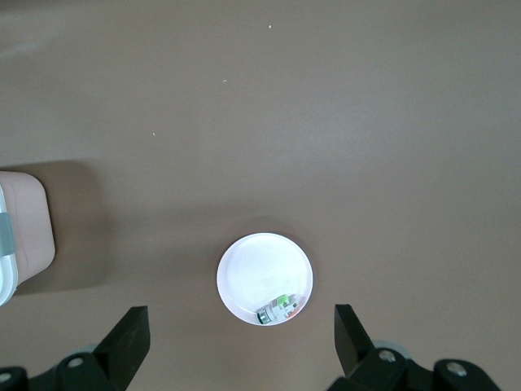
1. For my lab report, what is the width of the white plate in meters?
0.186
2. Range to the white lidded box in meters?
0.509
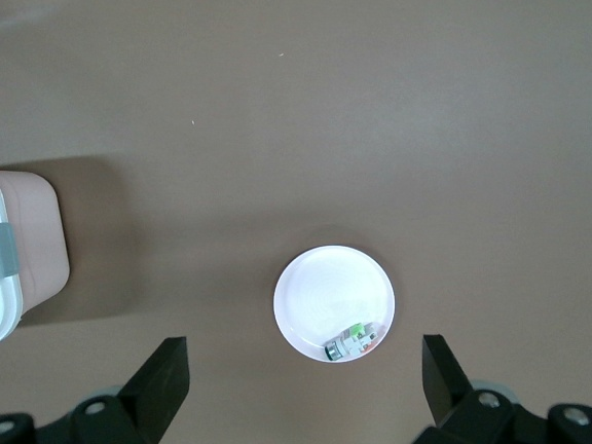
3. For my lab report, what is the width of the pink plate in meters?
0.186
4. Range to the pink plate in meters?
0.616
